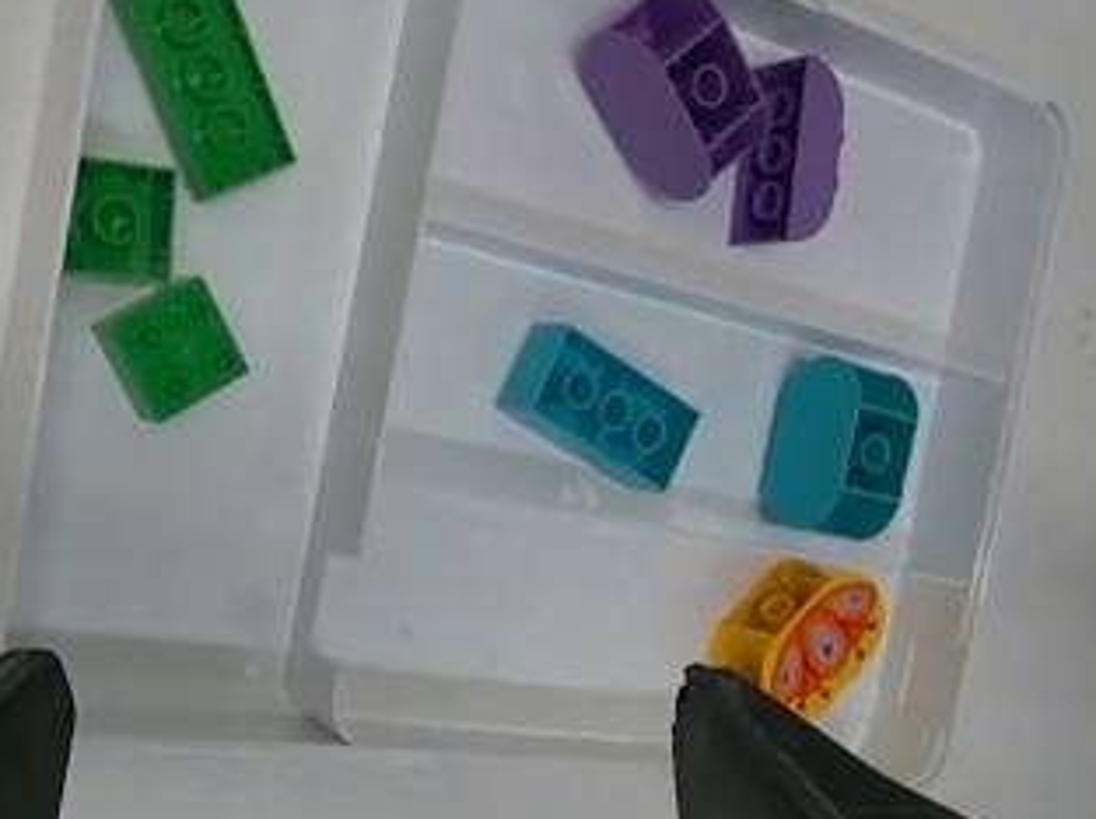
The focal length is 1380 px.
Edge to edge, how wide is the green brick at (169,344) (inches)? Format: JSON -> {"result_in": 1.3}
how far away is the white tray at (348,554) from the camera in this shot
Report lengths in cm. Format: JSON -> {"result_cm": 43.0}
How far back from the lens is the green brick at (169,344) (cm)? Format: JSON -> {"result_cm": 38.9}
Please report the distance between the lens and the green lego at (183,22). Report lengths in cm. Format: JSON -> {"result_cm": 39.0}
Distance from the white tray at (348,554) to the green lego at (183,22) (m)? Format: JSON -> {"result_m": 0.163}
